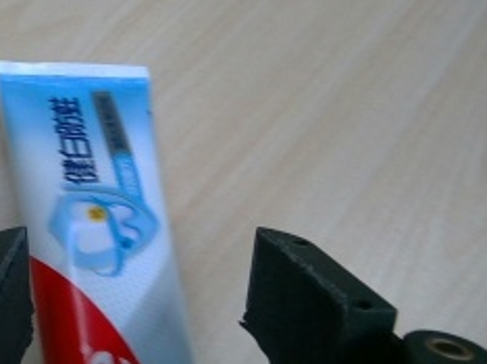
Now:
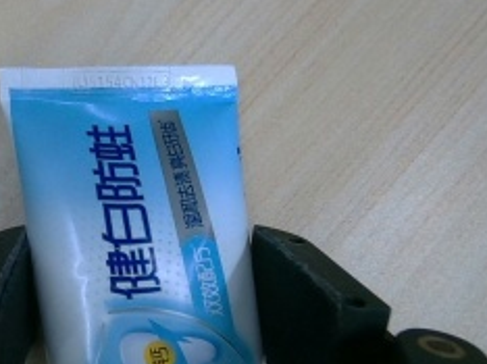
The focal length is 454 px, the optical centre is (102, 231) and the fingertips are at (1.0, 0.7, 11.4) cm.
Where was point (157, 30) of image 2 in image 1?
[96, 47]
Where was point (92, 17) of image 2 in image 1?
[53, 38]
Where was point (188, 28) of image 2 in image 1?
[117, 47]
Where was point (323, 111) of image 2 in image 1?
[208, 99]
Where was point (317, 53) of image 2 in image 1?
[203, 64]
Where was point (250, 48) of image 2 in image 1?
[159, 60]
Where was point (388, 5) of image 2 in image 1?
[246, 39]
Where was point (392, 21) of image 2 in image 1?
[250, 48]
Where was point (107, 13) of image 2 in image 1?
[63, 36]
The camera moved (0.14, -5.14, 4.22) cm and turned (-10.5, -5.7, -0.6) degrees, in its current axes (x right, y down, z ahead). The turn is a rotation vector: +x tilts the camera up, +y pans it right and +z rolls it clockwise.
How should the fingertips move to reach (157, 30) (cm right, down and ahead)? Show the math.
Same point in image 1: (96, 47)
Lens distortion: small
With the camera's turn undone = (96, 47) rotated by (10.5, 5.7, 0.6) degrees = (146, -60)
Parallax in y = -60 - 30 = -90 px
Pixels from centre = -60 - 231 = -291 px
Depth = (focal length * move down - pixels from centre * move ahead) / parallax = (454 * (-5.14) - (-291) * 4.22) / (-90) = (-2333.56 - (-1228.02)) / (-90) = -1105.54 / (-90) = 12.3 cm
Right of the camera = (x - centre x) * depth / focal length = (157 - 102) * 12.3 / 454 = 1.5 cm
Down from the camera = (y - centre y) * depth / focal length = (30 - 231) * 12.3 / 454 = -5.4 cm
Offset = (right, down, depth) - fingertips = (1.5, -5.4, 12.3) - (1.0, 0.7, 11.4) = (0.5, -6.1, 0.9) cm
Between the fingers? no
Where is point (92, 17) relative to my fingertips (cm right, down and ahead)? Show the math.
Same point in image 1: (53, 38)
Lens distortion: small
With the camera's turn undone = (53, 38) rotated by (10.5, 5.7, 0.6) degrees = (98, -69)
Parallax in y = -69 - 17 = -86 px
Pixels from centre = -69 - 231 = -300 px
Depth = (focal length * move down - pixels from centre * move ahead) / parallax = (454 * (-5.14) - (-300) * 4.22) / (-86) = (-2333.56 - (-1266)) / (-86) = -1067.56 / (-86) = 12.4 cm
Right of the camera = (x - centre x) * depth / focal length = (92 - 102) * 12.4 / 454 = -0.3 cm
Down from the camera = (y - centre y) * depth / focal length = (17 - 231) * 12.4 / 454 = -5.8 cm
Offset = (right, down, depth) - fingertips = (-0.3, -5.8, 12.4) - (1.0, 0.7, 11.4) = (-1.3, -6.5, 1.0) cm
Between the fingers? no
